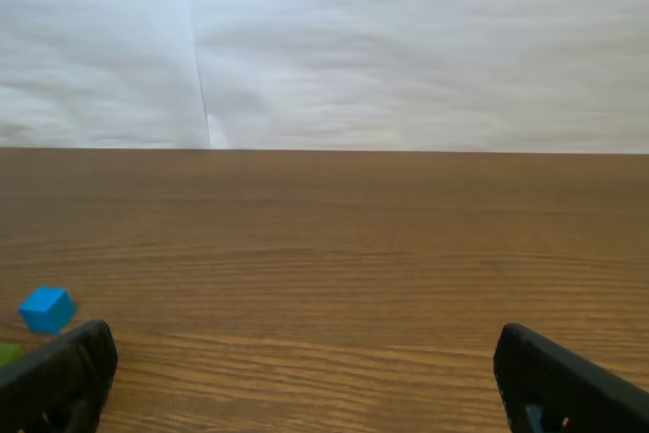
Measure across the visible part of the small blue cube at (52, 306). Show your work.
True size ≈ 4.1 cm
Opposite edges: (28, 327), (68, 294)
Size in the image = √((68 − 28)² + (327 − 294)²) = 52 px
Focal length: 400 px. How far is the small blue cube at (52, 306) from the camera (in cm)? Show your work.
Depth = focal length × true size ÷ size in the image = 400 × 4.1 ÷ 52 = 31.5 cm
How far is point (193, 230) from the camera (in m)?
0.452
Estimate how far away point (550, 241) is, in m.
0.410
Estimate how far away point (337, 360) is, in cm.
29.7
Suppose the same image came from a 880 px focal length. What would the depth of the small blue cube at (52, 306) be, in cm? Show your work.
Depth = focal length × true size ÷ size in the image = 880 × 4.1 ÷ 52 = 69.4 cm
